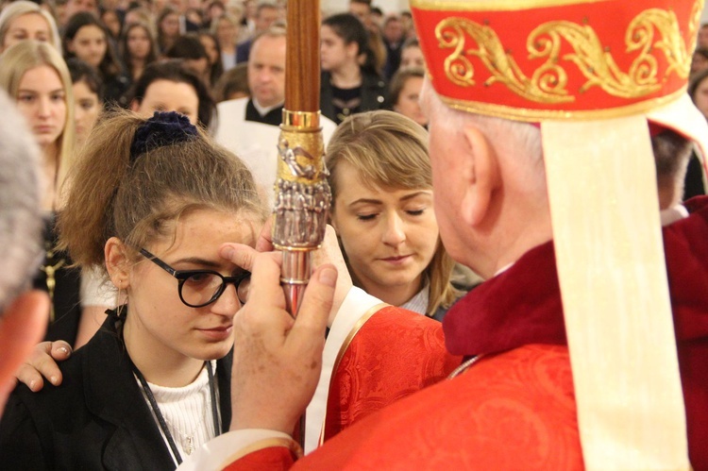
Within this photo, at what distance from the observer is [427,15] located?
5.08ft

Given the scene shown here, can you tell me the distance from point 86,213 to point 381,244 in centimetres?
105

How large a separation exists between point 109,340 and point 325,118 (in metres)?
3.87

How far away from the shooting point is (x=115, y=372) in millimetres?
2285

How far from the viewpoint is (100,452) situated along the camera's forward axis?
7.11ft

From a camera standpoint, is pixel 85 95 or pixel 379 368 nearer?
pixel 379 368

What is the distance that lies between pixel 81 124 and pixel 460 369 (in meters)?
4.19

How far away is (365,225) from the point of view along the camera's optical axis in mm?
3154

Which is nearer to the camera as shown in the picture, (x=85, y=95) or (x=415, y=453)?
(x=415, y=453)

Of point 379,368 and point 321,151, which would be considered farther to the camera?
point 379,368

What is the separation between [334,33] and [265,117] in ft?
5.06

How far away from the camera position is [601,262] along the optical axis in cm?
141

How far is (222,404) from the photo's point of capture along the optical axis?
249cm

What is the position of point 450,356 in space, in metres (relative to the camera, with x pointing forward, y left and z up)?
(2.08, -0.22, -0.27)

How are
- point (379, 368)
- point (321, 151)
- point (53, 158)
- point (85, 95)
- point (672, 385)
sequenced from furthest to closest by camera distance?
point (85, 95)
point (53, 158)
point (379, 368)
point (321, 151)
point (672, 385)

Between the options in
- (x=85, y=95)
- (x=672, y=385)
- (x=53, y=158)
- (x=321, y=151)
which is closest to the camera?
(x=672, y=385)

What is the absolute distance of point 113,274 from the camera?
7.91 ft

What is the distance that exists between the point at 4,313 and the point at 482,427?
775 mm

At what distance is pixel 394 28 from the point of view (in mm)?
12289

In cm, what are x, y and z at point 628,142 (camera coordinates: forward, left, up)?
(143, -43, 15)

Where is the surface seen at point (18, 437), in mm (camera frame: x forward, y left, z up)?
(2086, 765, -461)

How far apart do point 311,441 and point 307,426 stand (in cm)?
4

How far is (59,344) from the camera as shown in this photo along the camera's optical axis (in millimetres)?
2346
